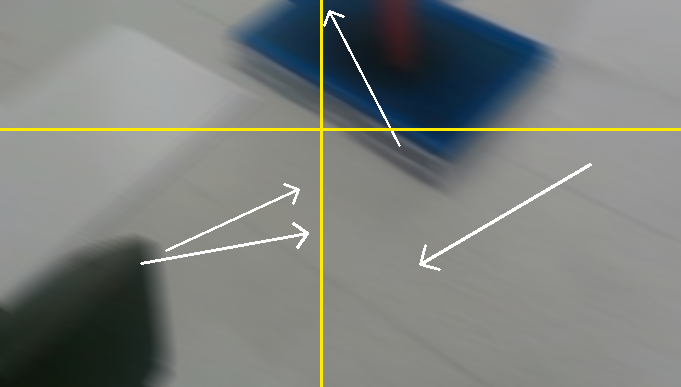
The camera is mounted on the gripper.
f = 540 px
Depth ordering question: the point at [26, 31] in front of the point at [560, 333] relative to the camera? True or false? false
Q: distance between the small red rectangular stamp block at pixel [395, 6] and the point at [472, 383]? 154 mm
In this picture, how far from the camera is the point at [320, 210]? 233 mm
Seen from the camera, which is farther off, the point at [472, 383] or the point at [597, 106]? the point at [597, 106]
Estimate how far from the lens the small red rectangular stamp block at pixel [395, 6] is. 231 mm
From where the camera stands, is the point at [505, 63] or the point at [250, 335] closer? the point at [250, 335]
